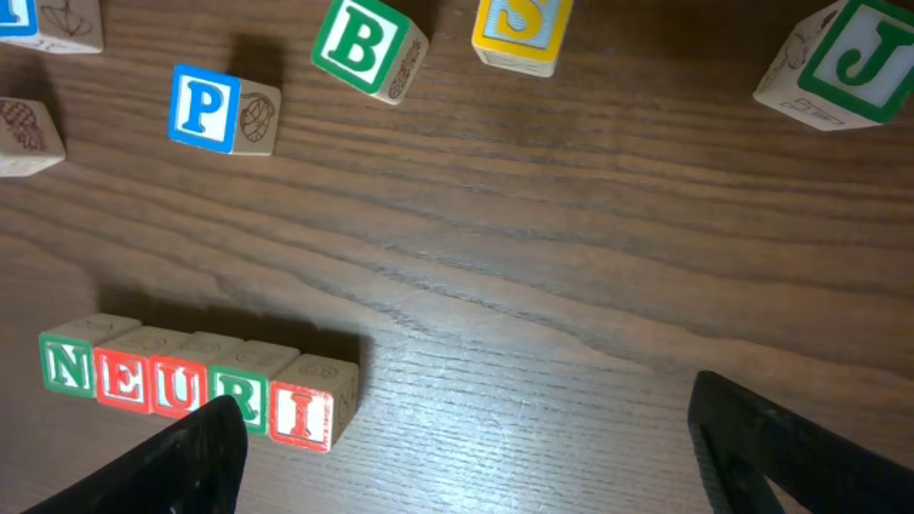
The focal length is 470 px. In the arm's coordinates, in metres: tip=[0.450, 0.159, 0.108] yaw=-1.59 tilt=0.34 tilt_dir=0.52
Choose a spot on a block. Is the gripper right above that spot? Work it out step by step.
Block: pixel (223, 119)
Where the gripper would land: (500, 297)
Offset right in the picture ≈ -0.107 m
Offset up in the picture ≈ 0.075 m
Picture right, in the arm's axes = (cos(yaw), sin(yaw)) = (cos(-1.59), sin(-1.59)) = (-0.019, -1.000)
Picture up, in the arm's axes = (-sin(yaw), cos(yaw)) = (1.000, -0.019)
Move = offset right × picture right + offset up × picture up = -0.107 × (-0.019, -1.000) + 0.075 × (1.000, -0.019) = (0.077, 0.106) m
Goal = tip + move = (0.450, 0.159) + (0.077, 0.106) = (0.527, 0.265) m
Length of the move = √(0.077² + 0.106²) = 0.131 m
Lined up (within 0.02 m)? 0.131 ≥ 0.02, so no
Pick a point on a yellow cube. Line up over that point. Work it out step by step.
Yellow cube: pixel (519, 33)
Where the gripper would land: (500, 297)
Offset right in the picture ≈ 0.007 m
Offset up in the picture ≈ 0.100 m
Picture right, in the arm's axes = (cos(yaw), sin(yaw)) = (cos(-1.59), sin(-1.59)) = (-0.019, -1.000)
Picture up, in the arm's axes = (-sin(yaw), cos(yaw)) = (1.000, -0.019)
Move = offset right × picture right + offset up × picture up = 0.007 × (-0.019, -1.000) + 0.100 × (1.000, -0.019) = (0.100, -0.009) m
Goal = tip + move = (0.450, 0.159) + (0.100, -0.009) = (0.550, 0.150) m
Length of the move = √(0.100² + (-0.009)²) = 0.100 m
Lined up already (within 0.02 m)? 0.100 ≥ 0.02, so no
